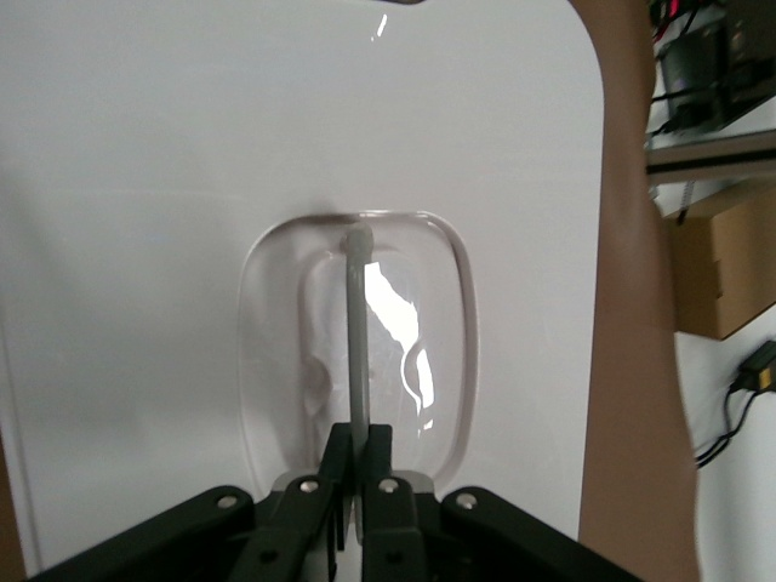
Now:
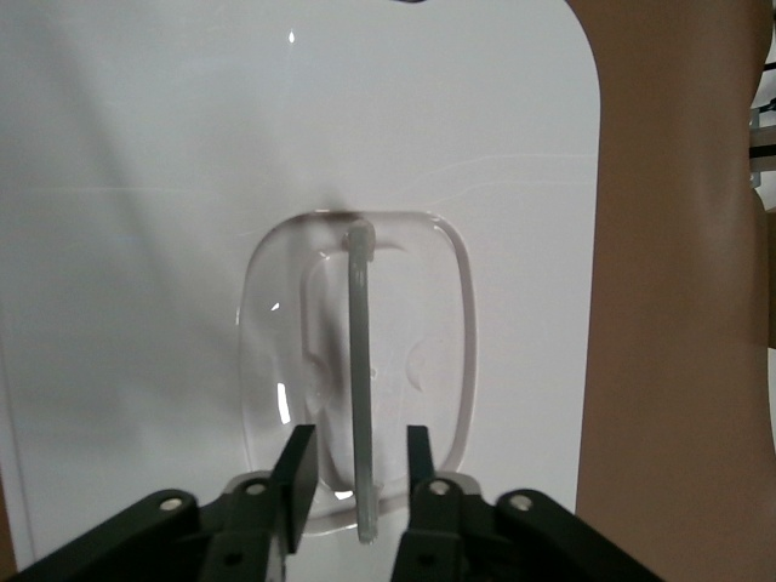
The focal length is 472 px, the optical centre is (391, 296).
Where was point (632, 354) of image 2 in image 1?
hidden
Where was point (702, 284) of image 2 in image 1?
[618, 281]
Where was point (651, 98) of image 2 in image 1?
hidden
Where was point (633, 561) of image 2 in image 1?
on the gripper
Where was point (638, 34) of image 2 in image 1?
hidden
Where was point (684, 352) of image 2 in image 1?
[607, 340]
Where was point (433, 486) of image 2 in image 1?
on the gripper
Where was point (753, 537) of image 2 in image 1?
[673, 495]
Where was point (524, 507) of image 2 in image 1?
on the gripper
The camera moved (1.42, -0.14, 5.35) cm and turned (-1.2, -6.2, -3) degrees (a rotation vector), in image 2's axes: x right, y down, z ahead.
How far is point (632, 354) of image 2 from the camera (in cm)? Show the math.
Same point in image 1: hidden, so can't triangulate
Depth by eye ≈ 45.0 cm
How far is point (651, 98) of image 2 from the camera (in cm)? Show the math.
Same point in image 1: hidden, so can't triangulate
Depth by eye ≈ 41.2 cm
